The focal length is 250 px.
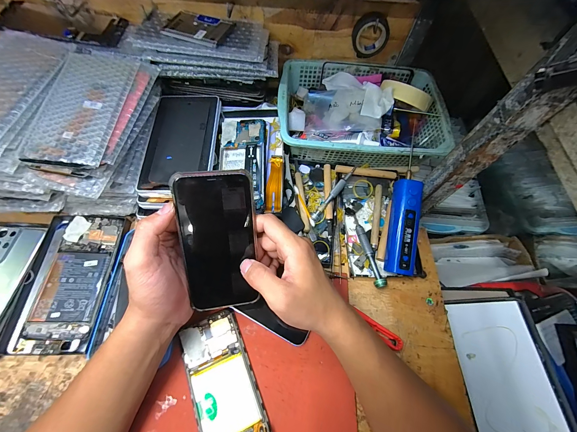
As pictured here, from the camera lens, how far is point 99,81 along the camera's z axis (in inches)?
12.46

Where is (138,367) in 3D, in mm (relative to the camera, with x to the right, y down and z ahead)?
(-144, 145, 240)

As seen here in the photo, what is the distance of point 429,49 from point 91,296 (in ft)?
2.296

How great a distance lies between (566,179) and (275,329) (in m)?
0.327

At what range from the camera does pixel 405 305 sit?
349 millimetres

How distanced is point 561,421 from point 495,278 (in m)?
0.187

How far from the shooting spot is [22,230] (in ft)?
1.209

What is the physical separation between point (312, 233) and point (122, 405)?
28.6 cm

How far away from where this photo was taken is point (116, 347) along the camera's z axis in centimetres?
23.1

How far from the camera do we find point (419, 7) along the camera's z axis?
374mm

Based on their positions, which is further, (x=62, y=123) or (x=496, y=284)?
(x=496, y=284)

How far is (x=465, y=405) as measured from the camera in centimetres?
30.1

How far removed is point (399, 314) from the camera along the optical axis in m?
0.343

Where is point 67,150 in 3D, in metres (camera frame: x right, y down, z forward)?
(-0.243, -0.072, 0.277)

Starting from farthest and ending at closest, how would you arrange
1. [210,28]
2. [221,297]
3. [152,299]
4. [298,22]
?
[298,22]
[210,28]
[221,297]
[152,299]

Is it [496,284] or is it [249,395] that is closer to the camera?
[249,395]

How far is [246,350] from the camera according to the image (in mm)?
311

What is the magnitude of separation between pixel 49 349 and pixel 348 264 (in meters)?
0.381

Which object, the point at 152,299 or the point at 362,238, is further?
the point at 362,238

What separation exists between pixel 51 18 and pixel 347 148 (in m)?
0.509

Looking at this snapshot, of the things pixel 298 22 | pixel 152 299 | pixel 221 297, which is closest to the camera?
pixel 152 299

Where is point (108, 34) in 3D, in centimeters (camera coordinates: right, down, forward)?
(-26.5, -26.7, 37.0)

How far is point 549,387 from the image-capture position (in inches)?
11.61
